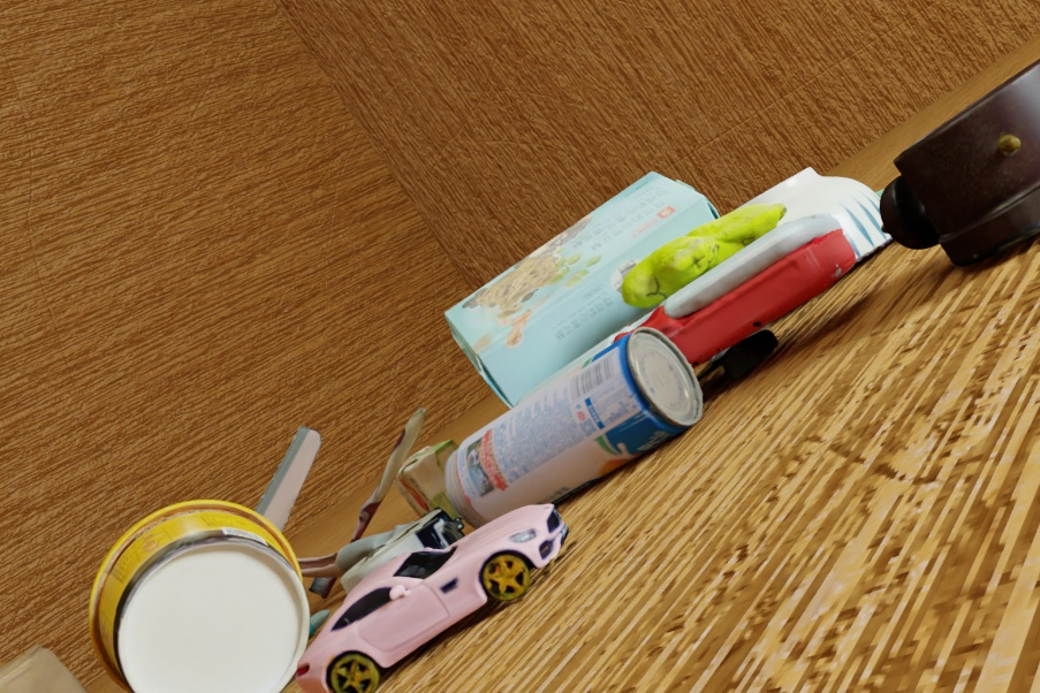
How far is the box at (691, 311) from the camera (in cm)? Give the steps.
Opposite edges: (554, 380), (803, 217)
Real size parallel to the image plane ≈ 16.0 cm
Size in pixels = √((803 − 554)² + (380 − 217)²) = 298 px
Focal length ≈ 1060 px
Depth = focal length × real size / size in pixels = 1060 × 16.0 / 298 = 56.9 cm
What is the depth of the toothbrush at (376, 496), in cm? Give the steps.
Opposite edges: (421, 408), (313, 592)
Real size parallel to the image plane ≈ 15.9 cm
Size in pixels = √((421 − 313)² + (592 − 408)²) = 213 px
Depth = focal length × real size / size in pixels = 1060 × 15.9 / 213 = 79.1 cm
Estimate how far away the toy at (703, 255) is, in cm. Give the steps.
Opposite edges: (624, 302), (775, 203)
Real size parallel to the image plane ≈ 10.4 cm
Size in pixels = √((775 − 624)² + (302 − 203)²) = 181 px
Depth = focal length × real size / size in pixels = 1060 × 10.4 / 181 = 60.9 cm
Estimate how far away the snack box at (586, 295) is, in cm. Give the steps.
Opposite edges: (471, 365), (707, 199)
Real size parallel to the image plane ≈ 18.1 cm
Size in pixels = √((707 − 471)² + (365 − 199)²) = 289 px
Depth = focal length × real size / size in pixels = 1060 × 18.1 / 289 = 66.4 cm
